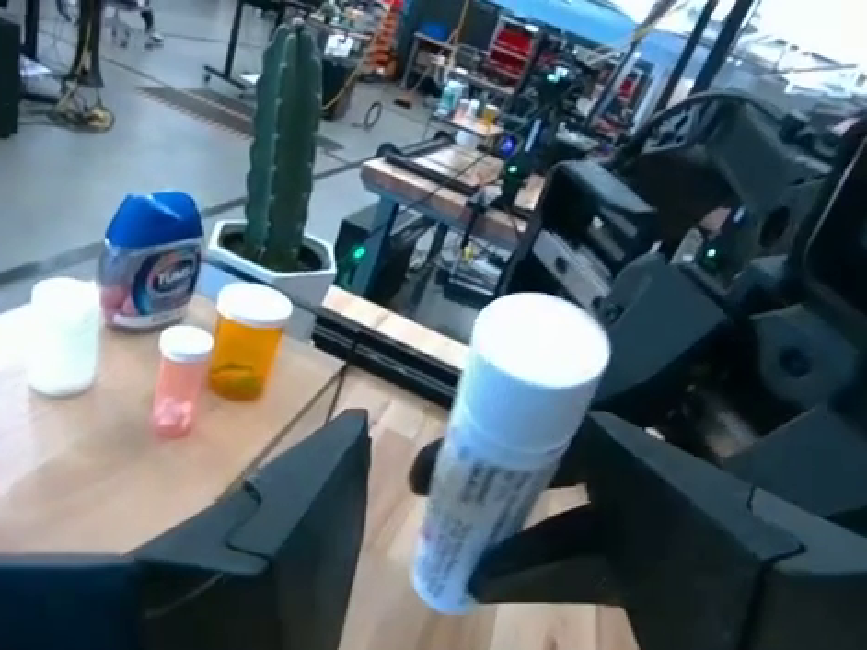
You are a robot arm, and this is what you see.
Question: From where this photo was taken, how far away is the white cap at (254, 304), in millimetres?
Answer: approx. 372 mm

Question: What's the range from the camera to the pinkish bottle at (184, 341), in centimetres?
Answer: approx. 32.4 cm

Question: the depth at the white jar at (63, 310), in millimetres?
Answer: approx. 318 mm

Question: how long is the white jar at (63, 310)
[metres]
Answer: approx. 0.067 m

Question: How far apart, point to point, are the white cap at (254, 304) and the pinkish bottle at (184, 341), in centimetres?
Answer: approx. 5.8 cm

